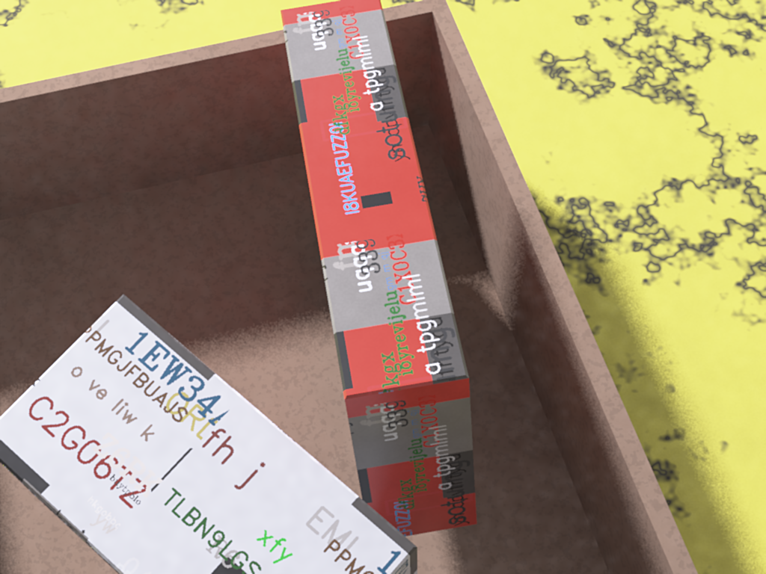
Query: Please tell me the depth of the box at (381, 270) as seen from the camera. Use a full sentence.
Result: The range from the camera to the box at (381, 270) is 0.457 m.
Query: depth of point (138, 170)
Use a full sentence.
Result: From where the picture was taken, point (138, 170) is about 0.637 m away.
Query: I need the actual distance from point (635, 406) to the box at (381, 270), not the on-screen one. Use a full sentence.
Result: Point (635, 406) and the box at (381, 270) sit about 0.174 m from each other.
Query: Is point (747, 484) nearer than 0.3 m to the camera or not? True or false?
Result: False
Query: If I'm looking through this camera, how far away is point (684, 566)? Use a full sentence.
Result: From the viewpoint of this photo, point (684, 566) is 0.467 m away.
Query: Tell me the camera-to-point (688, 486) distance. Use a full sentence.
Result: The range from the camera to point (688, 486) is 0.566 m.
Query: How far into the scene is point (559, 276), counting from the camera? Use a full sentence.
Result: The distance between the lens and point (559, 276) is 0.532 m.
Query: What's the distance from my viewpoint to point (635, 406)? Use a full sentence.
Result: The depth of point (635, 406) is 0.587 m.
